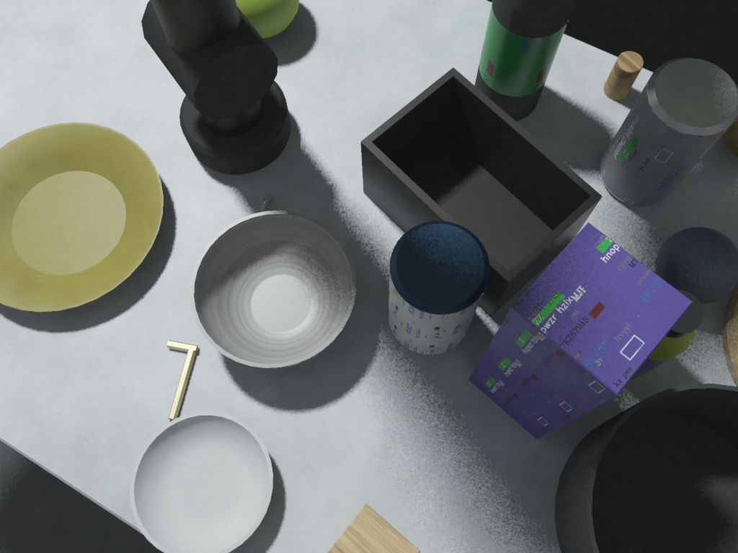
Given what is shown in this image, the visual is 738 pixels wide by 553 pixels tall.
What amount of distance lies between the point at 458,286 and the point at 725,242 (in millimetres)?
227

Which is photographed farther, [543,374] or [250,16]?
[250,16]

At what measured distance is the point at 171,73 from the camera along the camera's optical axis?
0.507m

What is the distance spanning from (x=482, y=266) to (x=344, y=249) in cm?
12.8

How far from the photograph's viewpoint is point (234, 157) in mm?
581

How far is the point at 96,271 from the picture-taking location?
1.883ft

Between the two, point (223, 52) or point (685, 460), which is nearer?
point (223, 52)

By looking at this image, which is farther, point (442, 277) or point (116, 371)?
point (116, 371)

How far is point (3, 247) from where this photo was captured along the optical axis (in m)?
0.584

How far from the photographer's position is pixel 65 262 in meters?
0.582

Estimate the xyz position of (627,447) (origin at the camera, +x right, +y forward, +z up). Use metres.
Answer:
(0.196, 0.522, -0.130)

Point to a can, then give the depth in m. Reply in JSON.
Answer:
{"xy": [435, 286], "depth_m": 0.444}

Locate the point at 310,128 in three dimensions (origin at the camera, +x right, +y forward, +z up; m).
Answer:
(-0.053, 0.627, 0.135)

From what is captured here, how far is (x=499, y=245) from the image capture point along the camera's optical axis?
581mm

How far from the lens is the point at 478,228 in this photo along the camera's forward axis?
1.924ft

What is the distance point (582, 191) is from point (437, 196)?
13.3 centimetres

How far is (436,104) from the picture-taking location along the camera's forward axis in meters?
0.559

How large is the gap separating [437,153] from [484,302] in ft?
0.488

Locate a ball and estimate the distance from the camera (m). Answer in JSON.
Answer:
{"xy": [699, 263], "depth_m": 0.514}
